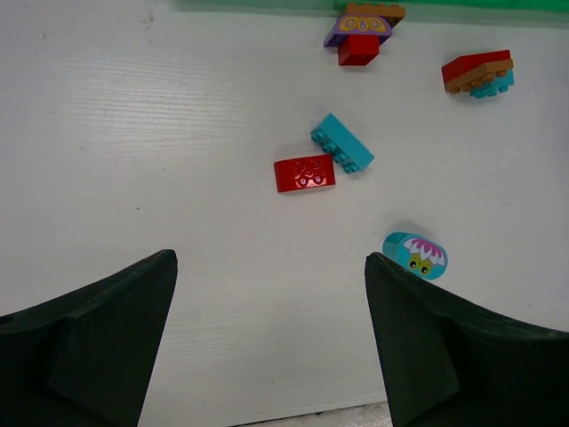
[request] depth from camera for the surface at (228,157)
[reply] Maybe 13.7 in.
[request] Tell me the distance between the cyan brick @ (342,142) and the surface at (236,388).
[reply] 10.7 in or so.
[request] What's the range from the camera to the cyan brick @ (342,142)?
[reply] Roughly 13.4 in.
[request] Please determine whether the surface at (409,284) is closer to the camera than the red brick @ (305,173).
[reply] yes
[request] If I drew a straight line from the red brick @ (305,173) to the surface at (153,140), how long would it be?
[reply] The distance is about 5.9 in.
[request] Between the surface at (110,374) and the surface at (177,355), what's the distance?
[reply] Close to 10.8 in.
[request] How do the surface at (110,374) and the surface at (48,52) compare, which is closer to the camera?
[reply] That's the surface at (110,374).
